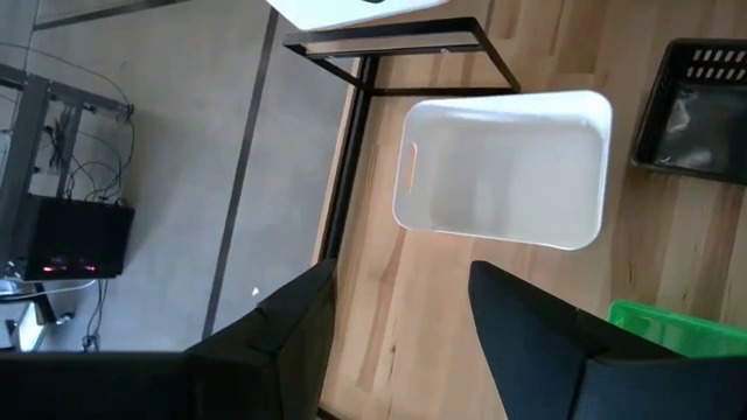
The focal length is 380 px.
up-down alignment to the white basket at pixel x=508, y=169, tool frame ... 45 millimetres down
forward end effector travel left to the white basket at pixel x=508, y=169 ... 323 millimetres
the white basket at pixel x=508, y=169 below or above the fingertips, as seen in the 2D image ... above
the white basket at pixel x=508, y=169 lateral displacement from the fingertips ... 138 millimetres to the right
